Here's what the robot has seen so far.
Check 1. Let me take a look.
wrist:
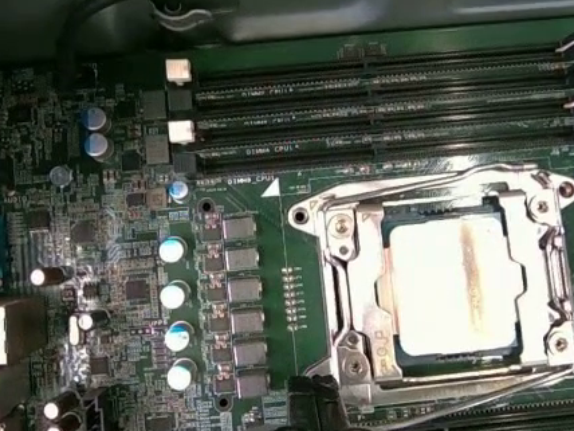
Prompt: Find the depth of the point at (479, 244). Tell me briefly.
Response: Estimated at 17.9 centimetres.

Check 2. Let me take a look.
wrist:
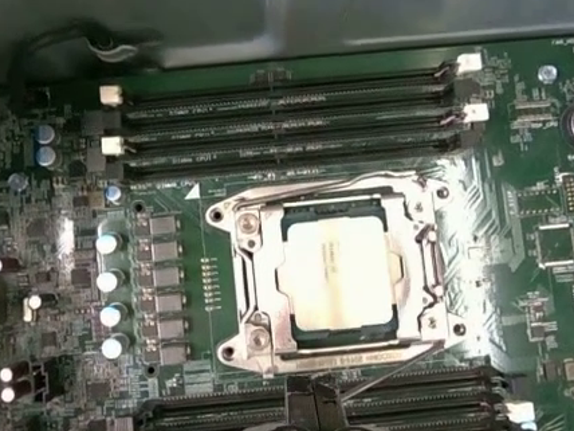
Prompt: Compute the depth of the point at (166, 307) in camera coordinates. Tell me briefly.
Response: Maybe 21.2 centimetres.

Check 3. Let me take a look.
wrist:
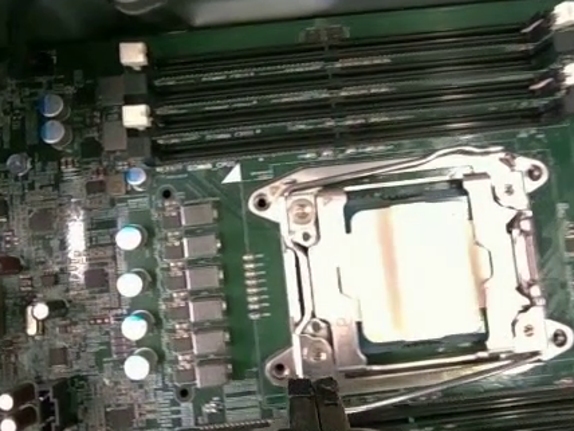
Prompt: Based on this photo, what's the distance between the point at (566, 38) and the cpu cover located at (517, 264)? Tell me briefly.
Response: About 7.5 centimetres apart.

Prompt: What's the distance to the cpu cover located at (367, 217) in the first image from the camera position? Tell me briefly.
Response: Roughly 18.0 centimetres from the viewpoint.

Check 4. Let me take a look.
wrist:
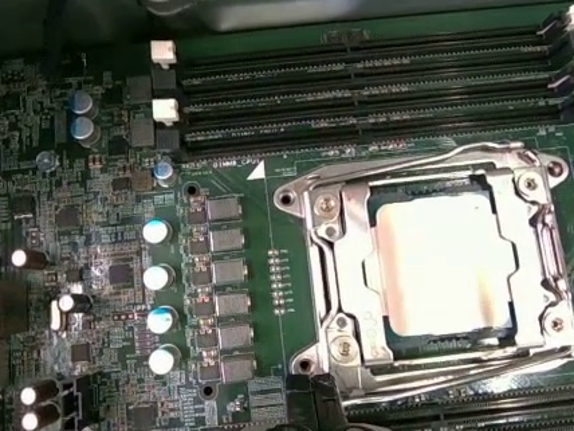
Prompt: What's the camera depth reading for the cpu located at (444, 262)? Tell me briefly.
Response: 17.4 centimetres from the camera.

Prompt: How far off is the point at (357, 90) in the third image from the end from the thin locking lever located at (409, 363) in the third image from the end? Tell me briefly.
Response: About 11.4 centimetres apart.

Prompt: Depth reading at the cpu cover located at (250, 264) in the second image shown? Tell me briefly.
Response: Somewhere near 21.5 centimetres.

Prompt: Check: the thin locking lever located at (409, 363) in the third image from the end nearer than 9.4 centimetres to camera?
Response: No.

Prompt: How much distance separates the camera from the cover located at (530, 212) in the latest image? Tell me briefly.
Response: Looks like 18.0 centimetres.

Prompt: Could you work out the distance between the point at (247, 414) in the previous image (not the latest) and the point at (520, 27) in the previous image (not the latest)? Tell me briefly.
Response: 16.1 centimetres or so.

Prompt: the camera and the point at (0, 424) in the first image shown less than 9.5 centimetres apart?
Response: No.

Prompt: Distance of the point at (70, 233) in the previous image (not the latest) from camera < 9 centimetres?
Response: No.

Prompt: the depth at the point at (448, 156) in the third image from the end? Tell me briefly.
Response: It's about 22.5 centimetres away.

